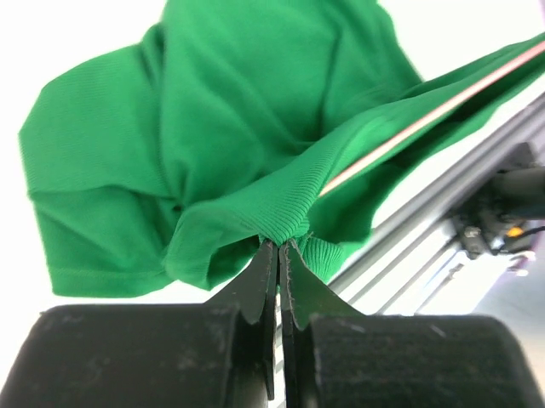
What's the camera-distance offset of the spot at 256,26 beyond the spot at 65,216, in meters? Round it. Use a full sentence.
Measured from the camera, the spot at 256,26 sits behind the spot at 65,216 by 0.05 meters.
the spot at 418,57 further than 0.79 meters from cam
no
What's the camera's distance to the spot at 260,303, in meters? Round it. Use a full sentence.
The estimated depth of the spot at 260,303 from the camera is 0.08 meters.
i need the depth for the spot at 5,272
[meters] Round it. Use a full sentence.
Judging by eye, the spot at 5,272 is 0.19 meters from the camera.
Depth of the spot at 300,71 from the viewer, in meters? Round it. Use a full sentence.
Along the camera's viewing axis, the spot at 300,71 is 0.25 meters out.
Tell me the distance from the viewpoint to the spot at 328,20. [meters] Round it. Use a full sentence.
The camera's distance to the spot at 328,20 comes out to 0.25 meters.
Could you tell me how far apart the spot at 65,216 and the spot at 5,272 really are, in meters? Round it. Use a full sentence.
The spot at 5,272 lies at a distance from the spot at 65,216 of about 0.05 meters.
